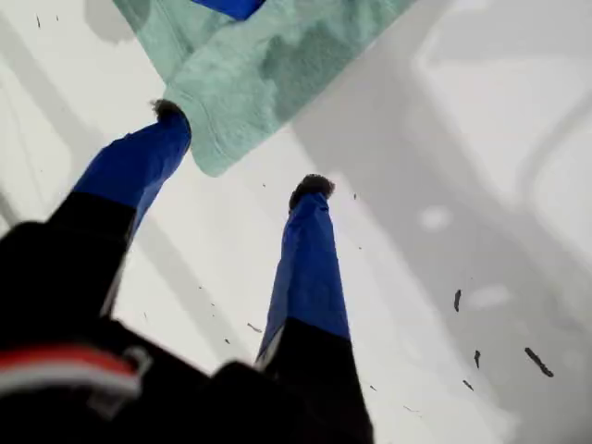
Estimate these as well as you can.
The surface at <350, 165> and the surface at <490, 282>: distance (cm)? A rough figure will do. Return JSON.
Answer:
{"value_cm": 9}
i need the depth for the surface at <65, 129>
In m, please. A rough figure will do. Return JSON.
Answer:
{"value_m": 0.32}
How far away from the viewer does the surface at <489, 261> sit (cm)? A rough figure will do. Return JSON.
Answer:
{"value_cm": 21}
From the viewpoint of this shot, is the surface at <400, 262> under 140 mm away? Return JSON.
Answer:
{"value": false}
